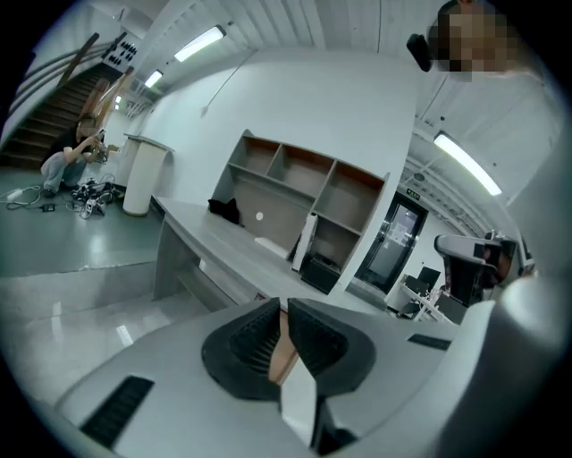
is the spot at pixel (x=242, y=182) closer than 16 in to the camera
no
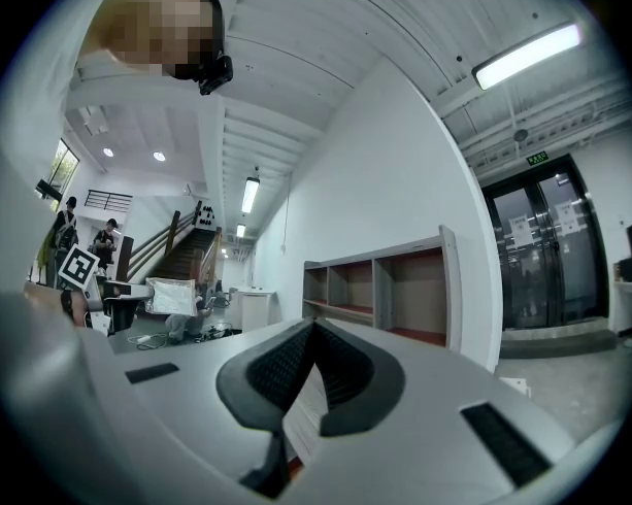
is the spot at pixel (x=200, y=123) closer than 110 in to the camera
yes
